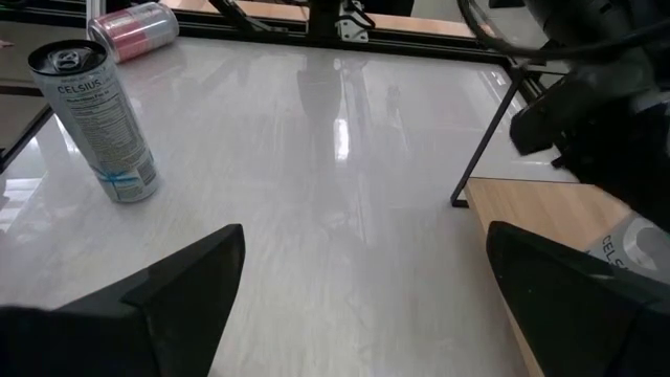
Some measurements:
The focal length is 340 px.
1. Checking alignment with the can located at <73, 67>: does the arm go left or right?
Left
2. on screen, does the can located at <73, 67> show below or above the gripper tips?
Above
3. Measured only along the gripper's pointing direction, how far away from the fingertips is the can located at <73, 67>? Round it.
7 in
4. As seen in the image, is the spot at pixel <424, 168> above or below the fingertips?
Above
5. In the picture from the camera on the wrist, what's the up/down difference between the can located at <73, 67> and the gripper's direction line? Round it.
Up 2 in
